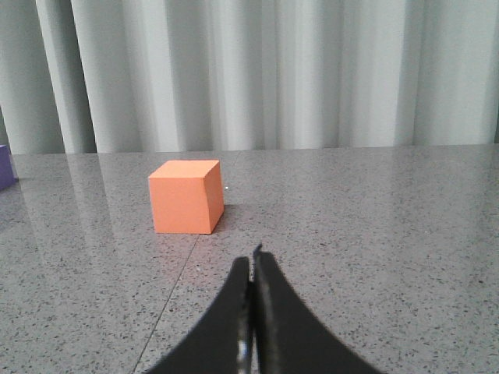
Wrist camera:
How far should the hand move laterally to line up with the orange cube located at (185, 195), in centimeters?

6.6 left

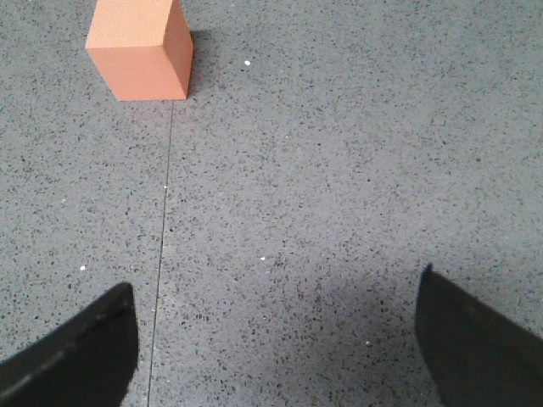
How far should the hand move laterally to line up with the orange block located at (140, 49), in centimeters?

9.8 left

